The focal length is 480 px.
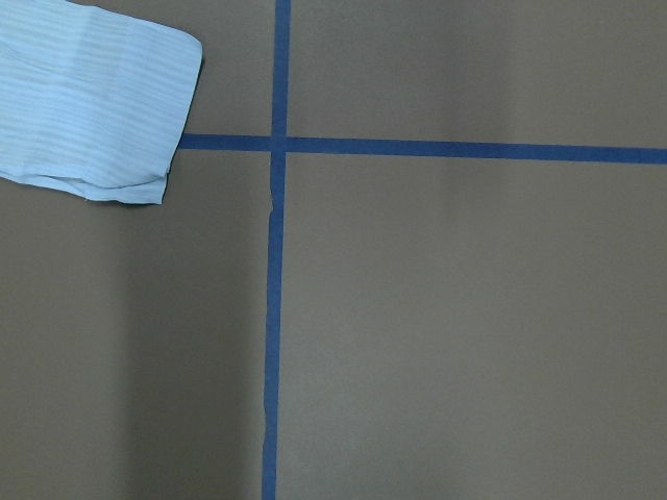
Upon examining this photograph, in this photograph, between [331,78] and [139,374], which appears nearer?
[331,78]

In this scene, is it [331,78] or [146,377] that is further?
[146,377]

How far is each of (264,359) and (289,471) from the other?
0.272 ft

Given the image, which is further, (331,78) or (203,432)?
(203,432)

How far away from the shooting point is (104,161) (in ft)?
1.043

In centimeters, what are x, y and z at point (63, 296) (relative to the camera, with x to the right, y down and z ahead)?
(-18.7, 3.3, 33.1)

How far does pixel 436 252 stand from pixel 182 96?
197mm

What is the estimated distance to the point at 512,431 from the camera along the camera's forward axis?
336 millimetres

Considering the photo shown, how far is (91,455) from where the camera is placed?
34.4 centimetres

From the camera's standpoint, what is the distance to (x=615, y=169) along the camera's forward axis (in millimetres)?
318

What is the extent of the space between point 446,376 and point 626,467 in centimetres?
14.1

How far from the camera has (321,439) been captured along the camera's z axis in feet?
1.112

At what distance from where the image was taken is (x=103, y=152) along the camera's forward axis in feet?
1.044

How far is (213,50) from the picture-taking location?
0.315 metres

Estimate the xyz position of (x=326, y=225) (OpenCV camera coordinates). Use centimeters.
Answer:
(-0.5, -1.6, 32.5)

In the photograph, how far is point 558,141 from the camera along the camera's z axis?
0.317 meters

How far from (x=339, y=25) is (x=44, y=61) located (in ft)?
0.641

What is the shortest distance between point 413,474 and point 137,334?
0.217 m

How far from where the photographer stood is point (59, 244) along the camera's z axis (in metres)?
0.328

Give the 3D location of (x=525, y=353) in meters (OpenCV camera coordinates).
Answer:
(0.132, 0.073, 0.332)
